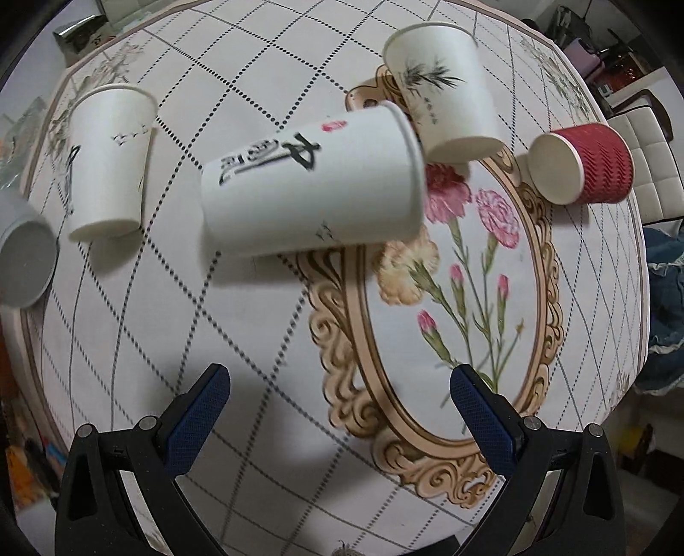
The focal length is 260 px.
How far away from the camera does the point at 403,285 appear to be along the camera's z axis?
15.9 cm

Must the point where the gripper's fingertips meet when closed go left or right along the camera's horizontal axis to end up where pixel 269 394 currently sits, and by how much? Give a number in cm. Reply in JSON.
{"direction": "left", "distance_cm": 4.4}

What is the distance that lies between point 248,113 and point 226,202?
103 mm

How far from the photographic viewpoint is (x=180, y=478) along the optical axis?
14.0cm

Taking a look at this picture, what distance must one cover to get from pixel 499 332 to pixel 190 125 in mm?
273

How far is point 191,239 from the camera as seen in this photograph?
0.471 feet

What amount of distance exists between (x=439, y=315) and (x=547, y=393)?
0.155m

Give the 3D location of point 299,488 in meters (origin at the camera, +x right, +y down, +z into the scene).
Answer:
(-0.029, 0.144, 0.151)

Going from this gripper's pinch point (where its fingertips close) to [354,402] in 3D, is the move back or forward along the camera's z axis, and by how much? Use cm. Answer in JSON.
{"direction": "forward", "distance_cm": 2.6}

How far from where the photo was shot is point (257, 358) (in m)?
0.149

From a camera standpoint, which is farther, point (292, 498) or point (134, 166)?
point (292, 498)

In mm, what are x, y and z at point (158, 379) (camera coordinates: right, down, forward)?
(-122, 60, 140)

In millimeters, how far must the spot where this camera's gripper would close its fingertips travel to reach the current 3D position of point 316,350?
28

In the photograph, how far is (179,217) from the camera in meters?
0.142

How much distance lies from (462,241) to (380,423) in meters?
0.133

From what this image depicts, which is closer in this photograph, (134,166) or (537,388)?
(134,166)

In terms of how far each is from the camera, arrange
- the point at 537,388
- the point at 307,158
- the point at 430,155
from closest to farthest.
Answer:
the point at 307,158, the point at 430,155, the point at 537,388

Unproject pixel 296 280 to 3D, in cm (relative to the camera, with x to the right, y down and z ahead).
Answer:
(-2.5, -0.6, 15.1)

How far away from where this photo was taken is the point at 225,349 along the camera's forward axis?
14.6cm

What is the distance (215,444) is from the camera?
0.475ft

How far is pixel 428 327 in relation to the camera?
161 millimetres

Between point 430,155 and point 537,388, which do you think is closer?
point 430,155

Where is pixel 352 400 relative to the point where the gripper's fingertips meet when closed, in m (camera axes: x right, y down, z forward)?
(0.007, 0.033, 0.026)

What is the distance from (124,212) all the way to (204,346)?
0.311 ft

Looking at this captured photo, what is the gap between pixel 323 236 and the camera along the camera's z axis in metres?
0.109

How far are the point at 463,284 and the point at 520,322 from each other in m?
0.065

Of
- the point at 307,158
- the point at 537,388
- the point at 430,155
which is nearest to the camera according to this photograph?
the point at 307,158
